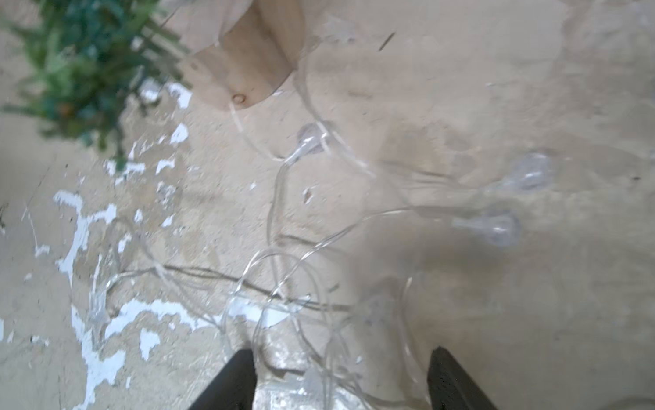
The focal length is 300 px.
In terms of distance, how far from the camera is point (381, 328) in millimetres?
145

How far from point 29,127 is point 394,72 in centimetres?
32.4

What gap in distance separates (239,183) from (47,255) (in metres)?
0.168

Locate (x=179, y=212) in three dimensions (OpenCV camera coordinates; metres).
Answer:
(-0.098, 0.004, 0.200)

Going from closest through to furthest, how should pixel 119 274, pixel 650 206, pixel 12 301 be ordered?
1. pixel 650 206
2. pixel 119 274
3. pixel 12 301

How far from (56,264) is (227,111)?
166 millimetres

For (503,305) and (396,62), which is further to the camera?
(396,62)

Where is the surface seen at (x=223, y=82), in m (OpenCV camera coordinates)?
(-0.061, -0.068, 0.176)

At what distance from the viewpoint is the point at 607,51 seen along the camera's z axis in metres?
0.137

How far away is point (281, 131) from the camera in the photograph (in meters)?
0.188

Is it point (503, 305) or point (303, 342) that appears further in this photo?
point (303, 342)

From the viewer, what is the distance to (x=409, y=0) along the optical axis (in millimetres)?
179

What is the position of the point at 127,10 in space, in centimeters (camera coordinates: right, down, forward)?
(-5.6, -5.1, 8.4)

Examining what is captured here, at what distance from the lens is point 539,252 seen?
130mm

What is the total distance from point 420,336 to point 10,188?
34.7 centimetres

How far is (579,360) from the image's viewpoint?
11.8 cm

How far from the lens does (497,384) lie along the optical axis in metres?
0.126

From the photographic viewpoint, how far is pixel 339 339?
151 millimetres

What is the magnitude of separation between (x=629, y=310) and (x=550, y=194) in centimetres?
5.1

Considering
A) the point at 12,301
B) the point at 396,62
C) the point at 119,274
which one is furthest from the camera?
the point at 12,301

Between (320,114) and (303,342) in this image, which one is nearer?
(303,342)

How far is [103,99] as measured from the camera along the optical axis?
0.067 m

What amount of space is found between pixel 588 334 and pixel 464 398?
0.290ft
